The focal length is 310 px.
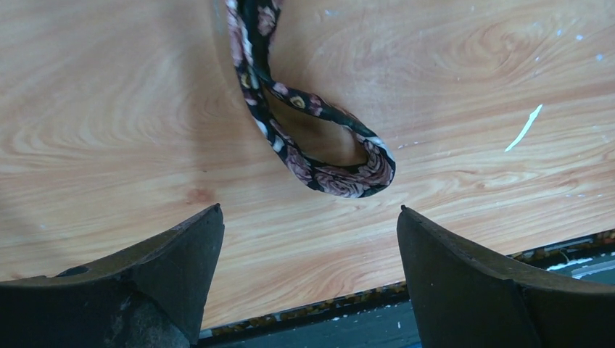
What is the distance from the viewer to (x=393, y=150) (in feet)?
0.636

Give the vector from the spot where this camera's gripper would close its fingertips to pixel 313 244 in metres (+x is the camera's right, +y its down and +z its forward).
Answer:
(0.002, 0.030, 0.070)

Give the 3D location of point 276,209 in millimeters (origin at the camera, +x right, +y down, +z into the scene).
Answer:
(-23, 21, 202)

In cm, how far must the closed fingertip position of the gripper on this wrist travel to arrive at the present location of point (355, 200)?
6.5

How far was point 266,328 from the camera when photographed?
10.18 inches

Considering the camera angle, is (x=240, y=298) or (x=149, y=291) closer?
(x=149, y=291)

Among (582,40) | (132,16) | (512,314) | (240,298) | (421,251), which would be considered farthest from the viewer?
(240,298)

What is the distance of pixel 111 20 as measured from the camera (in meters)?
0.142

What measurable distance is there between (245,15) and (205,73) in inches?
1.81

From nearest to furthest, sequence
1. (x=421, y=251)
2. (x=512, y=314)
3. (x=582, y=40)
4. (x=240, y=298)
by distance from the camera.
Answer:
(x=512, y=314), (x=421, y=251), (x=582, y=40), (x=240, y=298)

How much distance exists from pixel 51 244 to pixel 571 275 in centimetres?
40.3

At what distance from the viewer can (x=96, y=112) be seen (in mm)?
160

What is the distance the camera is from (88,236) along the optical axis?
19.3cm

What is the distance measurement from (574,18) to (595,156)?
0.334 feet

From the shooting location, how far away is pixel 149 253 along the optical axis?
88 millimetres

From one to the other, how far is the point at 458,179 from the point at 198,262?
173 mm

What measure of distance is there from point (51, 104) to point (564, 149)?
0.308 metres

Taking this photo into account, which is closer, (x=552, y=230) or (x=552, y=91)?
(x=552, y=91)

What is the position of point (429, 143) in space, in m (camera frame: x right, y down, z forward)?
(0.073, -0.021, 0.195)

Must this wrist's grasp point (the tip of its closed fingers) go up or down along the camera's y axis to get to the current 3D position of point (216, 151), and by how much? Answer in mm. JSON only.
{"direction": "up", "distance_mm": 32}

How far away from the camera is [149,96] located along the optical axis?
0.160 meters

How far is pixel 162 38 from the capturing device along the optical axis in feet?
0.488

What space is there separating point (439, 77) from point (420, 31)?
29mm

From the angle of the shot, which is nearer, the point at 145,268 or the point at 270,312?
the point at 145,268

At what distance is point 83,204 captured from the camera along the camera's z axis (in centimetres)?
18.2

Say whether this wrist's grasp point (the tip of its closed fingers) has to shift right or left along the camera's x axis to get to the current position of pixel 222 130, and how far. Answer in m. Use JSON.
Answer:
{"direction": "left", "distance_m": 0.049}

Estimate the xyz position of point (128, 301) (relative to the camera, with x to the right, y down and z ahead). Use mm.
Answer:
(-42, 29, 71)
